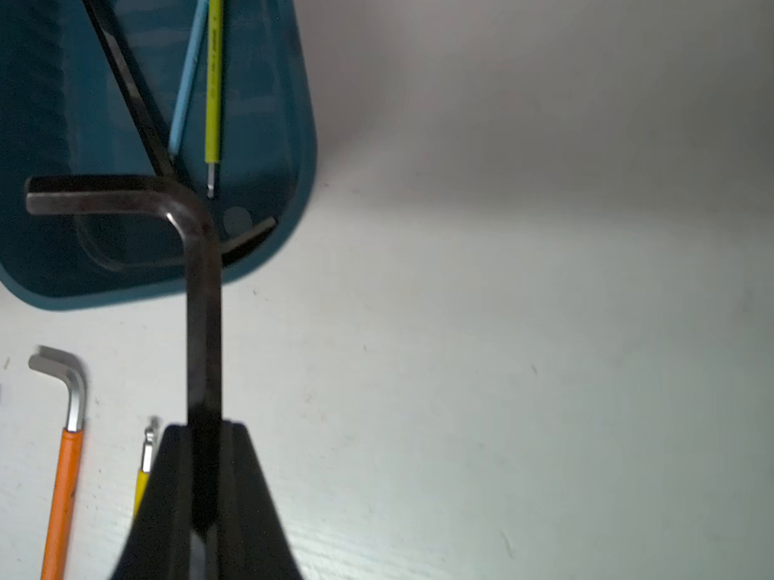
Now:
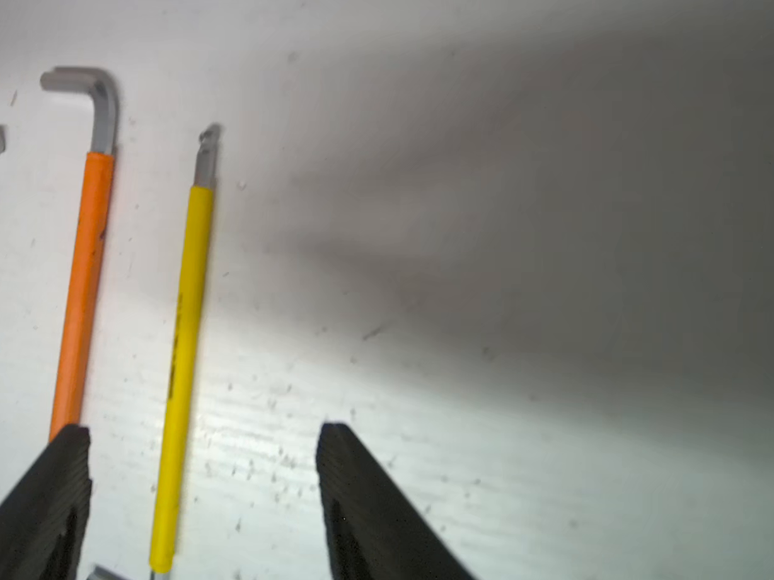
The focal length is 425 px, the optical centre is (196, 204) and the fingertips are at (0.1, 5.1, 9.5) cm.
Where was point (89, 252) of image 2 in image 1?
[62, 510]
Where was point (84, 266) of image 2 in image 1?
[58, 521]
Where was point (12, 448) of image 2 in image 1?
out of view
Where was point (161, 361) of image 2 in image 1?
out of view
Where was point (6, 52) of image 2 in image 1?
[0, 310]
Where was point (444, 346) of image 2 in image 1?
out of view
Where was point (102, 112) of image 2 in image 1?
[74, 396]
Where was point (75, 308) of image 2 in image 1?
[51, 557]
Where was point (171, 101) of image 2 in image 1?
[126, 390]
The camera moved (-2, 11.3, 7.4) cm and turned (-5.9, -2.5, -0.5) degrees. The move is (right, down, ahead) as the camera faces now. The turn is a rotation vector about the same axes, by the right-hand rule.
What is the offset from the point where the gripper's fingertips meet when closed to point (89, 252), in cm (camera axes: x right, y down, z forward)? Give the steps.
Match in image 1: (62, 510)
Lens distortion: small, but non-square pixels can throw off triangulation
Depth by eye ≈ 17.7 cm
Right of the camera = (x − centre x) × depth ÷ focal length = (89 − 196) × 17.7 ÷ 425 = -4.5 cm
Down from the camera = (y − centre y) × depth ÷ focal length = (252 − 204) × 17.7 ÷ 425 = 2.0 cm
Offset = (right, down, depth) − fingertips = (-4.5, 2.0, 17.7) − (0.1, 5.1, 9.5) = (-4.6, -3.1, 8.2) cm
Would closing now pinch that exact spot? no
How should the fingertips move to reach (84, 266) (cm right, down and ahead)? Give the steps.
Match in image 1: (58, 521)
Lens distortion: small, but non-square pixels can throw off triangulation
Depth by eye ≈ 17.7 cm
Right of the camera ≈ -4.7 cm
Down from the camera ≈ 2.4 cm
Offset = (right, down, depth) − fingertips = (-4.7, 2.4, 17.7) − (0.1, 5.1, 9.5) = (-4.8, -2.7, 8.2) cm
Would closing now pinch that exact spot? no
